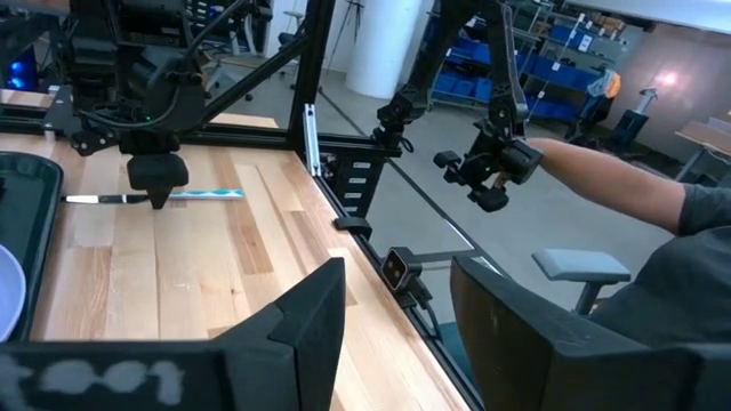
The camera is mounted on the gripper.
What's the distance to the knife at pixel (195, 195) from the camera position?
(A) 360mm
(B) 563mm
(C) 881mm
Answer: (B) 563mm
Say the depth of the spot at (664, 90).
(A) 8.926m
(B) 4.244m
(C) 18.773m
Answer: (B) 4.244m
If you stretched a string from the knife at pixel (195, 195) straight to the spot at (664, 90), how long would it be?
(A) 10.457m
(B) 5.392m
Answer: (B) 5.392m
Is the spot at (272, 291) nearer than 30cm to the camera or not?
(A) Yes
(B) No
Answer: (B) No
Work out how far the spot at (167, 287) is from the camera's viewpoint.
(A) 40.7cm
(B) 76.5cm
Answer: (A) 40.7cm
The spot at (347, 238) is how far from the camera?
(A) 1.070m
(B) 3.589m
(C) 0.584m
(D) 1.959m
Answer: (C) 0.584m
